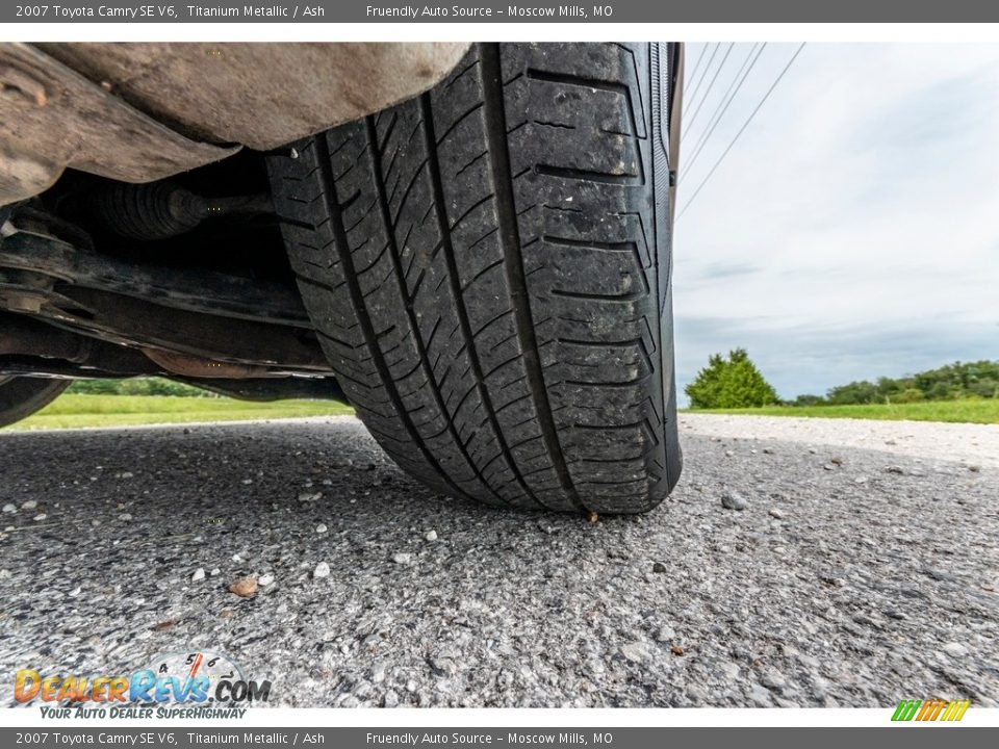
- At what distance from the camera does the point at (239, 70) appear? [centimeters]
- About 23.8 cm
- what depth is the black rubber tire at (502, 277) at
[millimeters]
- About 360 mm
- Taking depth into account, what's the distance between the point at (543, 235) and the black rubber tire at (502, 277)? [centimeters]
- About 3.7 cm
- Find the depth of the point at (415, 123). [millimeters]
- About 329 mm
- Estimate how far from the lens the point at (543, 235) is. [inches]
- About 13.5 in
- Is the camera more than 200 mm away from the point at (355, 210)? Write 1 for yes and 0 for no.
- 1
